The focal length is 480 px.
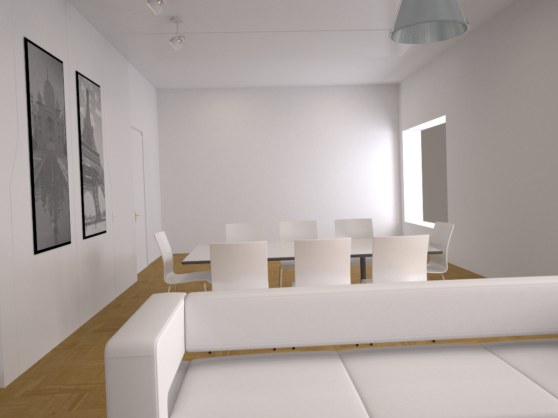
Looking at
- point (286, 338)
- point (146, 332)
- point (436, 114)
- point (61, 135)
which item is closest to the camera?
point (146, 332)

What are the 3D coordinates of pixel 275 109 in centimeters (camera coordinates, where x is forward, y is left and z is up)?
(1036, 8, 192)

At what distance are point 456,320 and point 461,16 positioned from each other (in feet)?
5.44

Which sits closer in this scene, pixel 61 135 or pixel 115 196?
pixel 61 135

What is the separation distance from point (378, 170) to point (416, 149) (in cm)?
91

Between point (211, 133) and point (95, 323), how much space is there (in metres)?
5.90

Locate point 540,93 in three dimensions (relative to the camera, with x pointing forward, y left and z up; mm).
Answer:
(5329, -2888, 1166)

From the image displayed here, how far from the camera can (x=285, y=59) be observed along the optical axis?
8.14 m

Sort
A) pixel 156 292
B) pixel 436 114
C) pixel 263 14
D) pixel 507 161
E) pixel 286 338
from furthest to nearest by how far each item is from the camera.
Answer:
pixel 436 114 > pixel 156 292 > pixel 507 161 > pixel 263 14 > pixel 286 338

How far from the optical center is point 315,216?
10462 millimetres

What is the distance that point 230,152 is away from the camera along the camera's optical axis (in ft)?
33.9

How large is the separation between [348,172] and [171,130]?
3.90 m

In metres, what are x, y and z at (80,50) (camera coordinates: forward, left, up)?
(5.25, 2.15, 1.61)

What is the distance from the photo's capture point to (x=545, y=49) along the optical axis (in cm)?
521

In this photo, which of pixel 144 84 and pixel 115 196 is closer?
pixel 115 196

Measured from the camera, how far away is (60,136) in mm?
4572

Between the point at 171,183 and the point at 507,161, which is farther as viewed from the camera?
the point at 171,183

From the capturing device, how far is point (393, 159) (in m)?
10.5

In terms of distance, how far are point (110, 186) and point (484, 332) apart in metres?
5.00

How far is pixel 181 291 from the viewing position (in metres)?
6.50

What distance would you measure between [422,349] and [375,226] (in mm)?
8207

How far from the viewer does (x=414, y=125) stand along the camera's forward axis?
951 cm

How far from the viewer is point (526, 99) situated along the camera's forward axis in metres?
5.62
